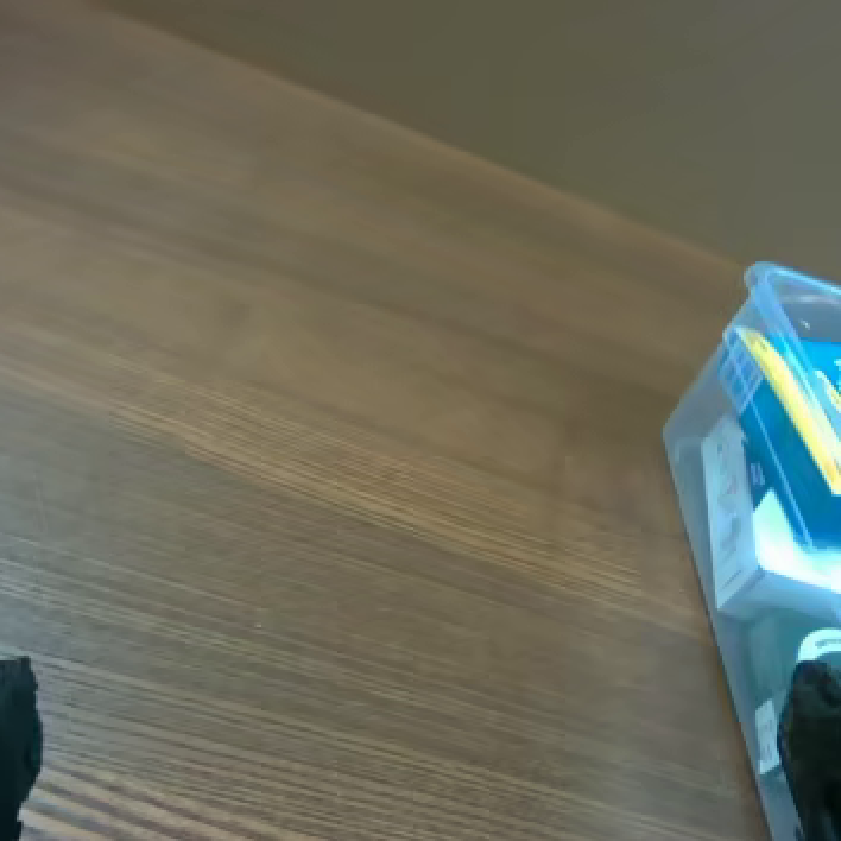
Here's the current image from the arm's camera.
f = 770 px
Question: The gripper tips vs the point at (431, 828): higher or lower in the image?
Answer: Higher

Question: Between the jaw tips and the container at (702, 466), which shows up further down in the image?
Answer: The jaw tips

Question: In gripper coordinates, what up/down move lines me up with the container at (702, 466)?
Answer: Down by 10.4cm

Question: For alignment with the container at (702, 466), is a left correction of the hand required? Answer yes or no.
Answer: No

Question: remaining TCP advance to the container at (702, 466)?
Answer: Roughly 24.8cm

